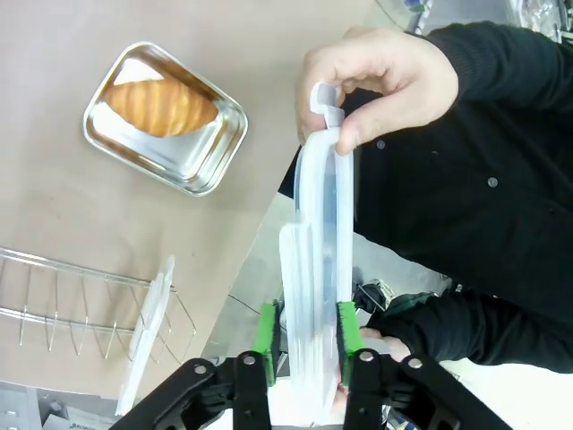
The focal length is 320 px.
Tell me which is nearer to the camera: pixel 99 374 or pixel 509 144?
pixel 509 144

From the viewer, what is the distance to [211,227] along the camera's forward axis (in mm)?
485

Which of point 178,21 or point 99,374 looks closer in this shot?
point 178,21

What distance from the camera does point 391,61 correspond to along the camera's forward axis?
0.183m

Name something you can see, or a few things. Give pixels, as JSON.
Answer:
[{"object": "clear lid", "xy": [317, 259]}]

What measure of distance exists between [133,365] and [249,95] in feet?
1.265

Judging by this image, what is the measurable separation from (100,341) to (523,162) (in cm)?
65.4

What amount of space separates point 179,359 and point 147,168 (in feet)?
1.141

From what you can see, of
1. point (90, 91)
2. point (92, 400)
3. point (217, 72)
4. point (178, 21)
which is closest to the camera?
point (90, 91)

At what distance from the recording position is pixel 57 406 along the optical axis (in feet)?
3.749

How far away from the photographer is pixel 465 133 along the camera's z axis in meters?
0.392

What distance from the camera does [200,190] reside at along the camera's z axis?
410 mm

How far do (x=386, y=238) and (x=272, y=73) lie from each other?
0.319 m

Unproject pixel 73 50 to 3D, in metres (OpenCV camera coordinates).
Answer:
(-0.246, -0.200, 0.281)

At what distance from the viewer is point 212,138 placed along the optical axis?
436 millimetres

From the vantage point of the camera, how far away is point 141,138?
1.232 feet

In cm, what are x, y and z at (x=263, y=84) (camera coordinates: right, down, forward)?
(-3.4, -20.7, 45.4)

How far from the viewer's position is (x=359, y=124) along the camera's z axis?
0.585 ft
